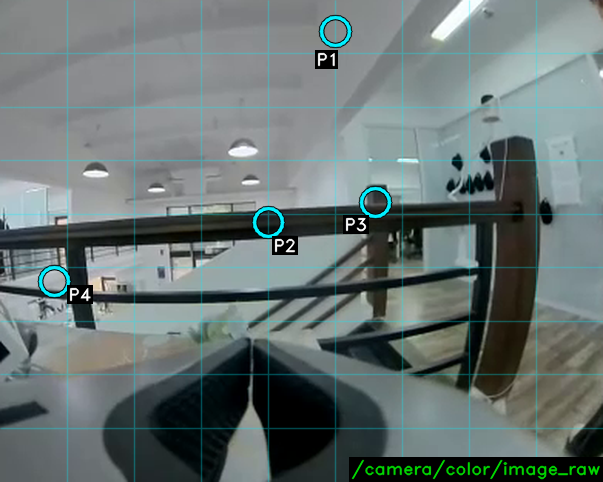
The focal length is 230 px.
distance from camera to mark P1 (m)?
2.0 meters
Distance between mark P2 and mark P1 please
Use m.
2.7 meters
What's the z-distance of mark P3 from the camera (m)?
2.1 meters
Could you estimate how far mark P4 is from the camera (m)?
2.9 meters
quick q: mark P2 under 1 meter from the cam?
yes
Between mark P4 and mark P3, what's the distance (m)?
5.5 meters
